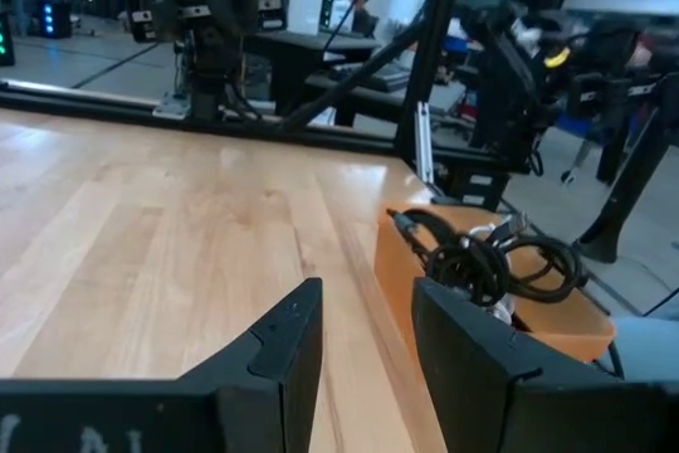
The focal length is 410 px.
Specify the displacement of the fingertips to the orange tray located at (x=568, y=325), resolved along the gripper's left-right, up-down and forward-back axes. 158 mm to the right / 103 mm down / 147 mm forward
